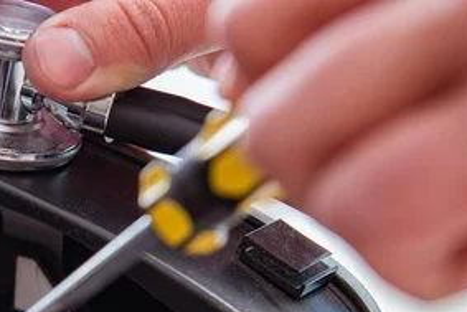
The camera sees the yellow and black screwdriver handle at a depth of 442 millimetres.
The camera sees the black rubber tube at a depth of 586 millimetres.
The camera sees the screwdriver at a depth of 445 millimetres.
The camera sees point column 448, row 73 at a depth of 400 millimetres.
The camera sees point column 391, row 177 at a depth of 395 millimetres.
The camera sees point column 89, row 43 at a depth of 565 millimetres.
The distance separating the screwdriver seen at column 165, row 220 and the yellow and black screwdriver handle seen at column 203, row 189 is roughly 11 millimetres.
